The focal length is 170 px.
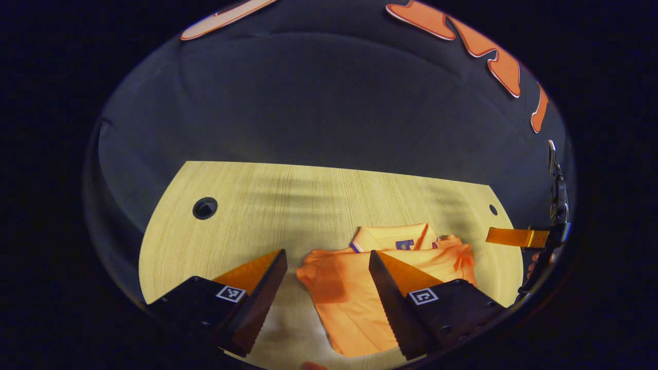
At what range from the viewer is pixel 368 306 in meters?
0.17

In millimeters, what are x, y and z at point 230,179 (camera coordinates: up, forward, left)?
(24, 314, 216)

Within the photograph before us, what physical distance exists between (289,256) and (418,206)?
0.28 meters

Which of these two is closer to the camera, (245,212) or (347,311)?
(347,311)

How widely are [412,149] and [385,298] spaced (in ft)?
1.06

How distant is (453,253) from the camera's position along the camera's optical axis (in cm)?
22.5

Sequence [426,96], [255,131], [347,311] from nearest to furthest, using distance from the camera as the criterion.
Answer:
[347,311]
[426,96]
[255,131]

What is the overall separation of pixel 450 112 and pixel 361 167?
24.7 cm

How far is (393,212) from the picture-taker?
0.996 ft

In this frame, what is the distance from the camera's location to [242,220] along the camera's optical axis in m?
0.25

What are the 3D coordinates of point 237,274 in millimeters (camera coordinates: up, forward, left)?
(-71, 91, 66)

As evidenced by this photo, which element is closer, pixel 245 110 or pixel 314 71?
pixel 314 71

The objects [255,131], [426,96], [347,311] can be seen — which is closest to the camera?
[347,311]

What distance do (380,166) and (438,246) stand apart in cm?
23.7

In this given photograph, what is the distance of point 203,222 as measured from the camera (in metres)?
0.23

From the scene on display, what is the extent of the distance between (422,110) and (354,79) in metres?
0.14

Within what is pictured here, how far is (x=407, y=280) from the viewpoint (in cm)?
8.9

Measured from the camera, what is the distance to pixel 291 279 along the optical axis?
0.641 feet

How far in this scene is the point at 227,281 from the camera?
3.07 inches

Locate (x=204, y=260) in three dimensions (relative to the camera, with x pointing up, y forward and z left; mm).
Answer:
(-130, 182, 198)

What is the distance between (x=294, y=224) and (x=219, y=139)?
25.6 cm

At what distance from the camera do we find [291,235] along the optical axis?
247mm
